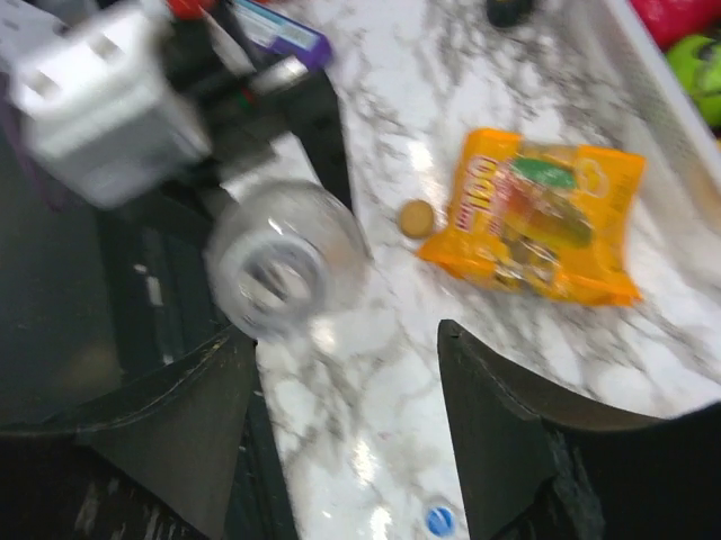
**Question:** What's the lateral misalignment of the snack pouch relative to the jaws (centimetres)?
**Answer:** Right 15.5cm

**Question:** The snack pouch — how far ahead of the fingertips along the approach axis (centimetres)?
**Answer:** 19.6cm

